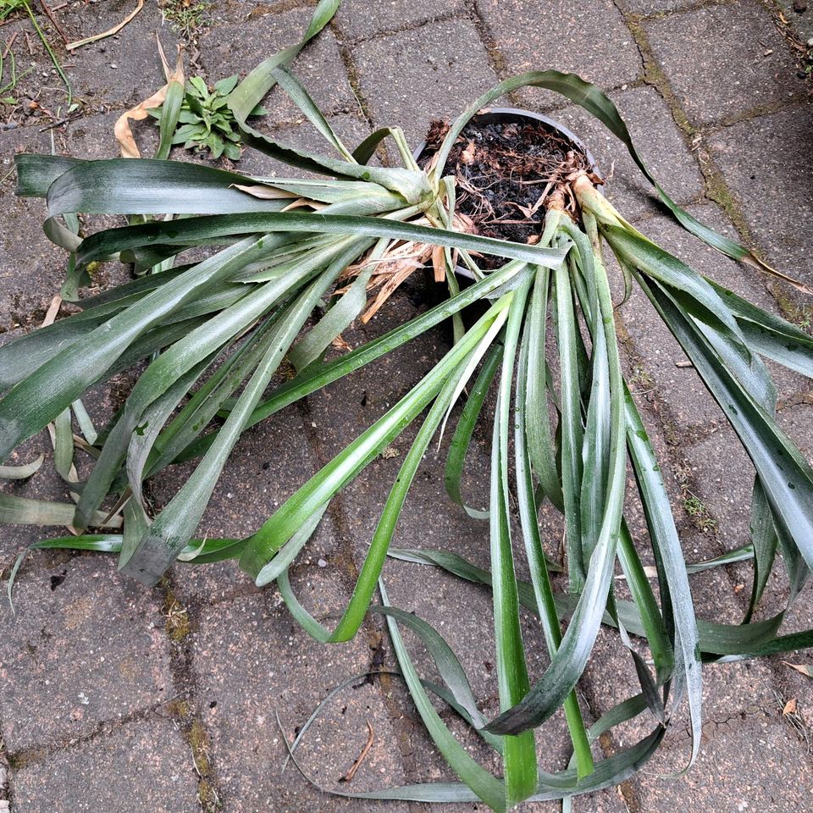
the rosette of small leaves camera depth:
4 ft
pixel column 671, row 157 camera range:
5 ft
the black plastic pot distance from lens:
4 ft
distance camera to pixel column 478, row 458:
4 ft
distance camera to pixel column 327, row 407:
4 ft
